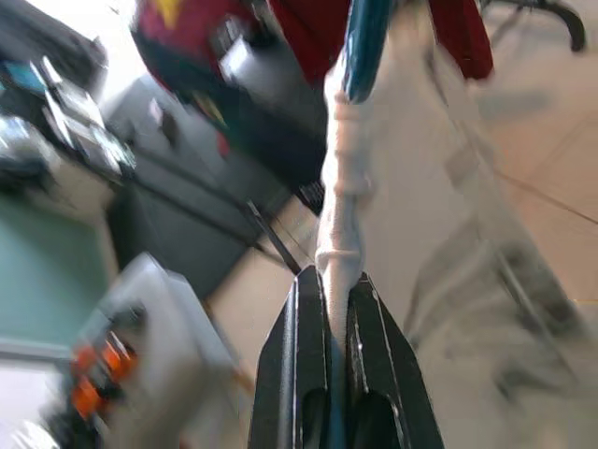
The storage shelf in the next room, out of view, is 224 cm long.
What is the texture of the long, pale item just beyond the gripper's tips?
Ridged and bumpy

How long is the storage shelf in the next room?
The storage shelf in the next room is 224 cm long.

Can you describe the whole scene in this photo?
A dark gripper in the foreground points at a long, narrow, pale ridged item with something teal at its upper end. The view is tilted and blurry, with a beige tiled floor, a large pale cloth-like surface, dark red fabric at the top and a cluttered grey work area on the left. A pale grey container holding orange and black items is at the lower left.

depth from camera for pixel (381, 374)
It's 0.068 m away.

